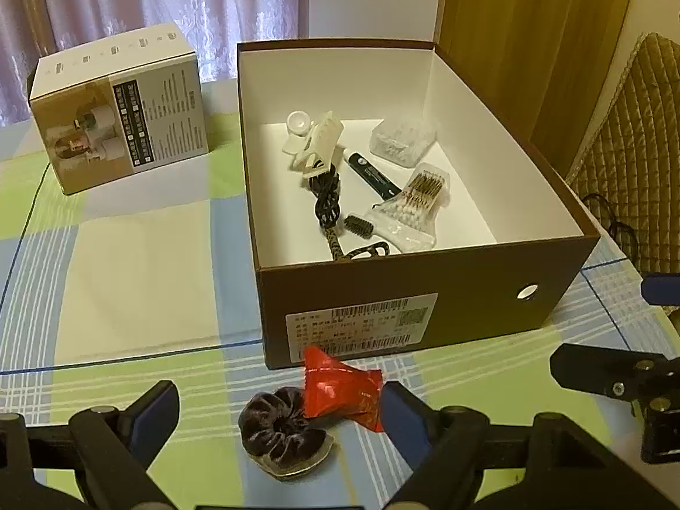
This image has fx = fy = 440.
Operator: Which would be easier to squeeze onto a nearly full shelf, the box seen at (416, 314) or the scrunchie seen at (287, 433)?
Robot: the scrunchie
Operator: If a slot were just wide enough for the box seen at (416, 314) to pass through, could the scrunchie seen at (287, 433) pass through it too?
Robot: yes
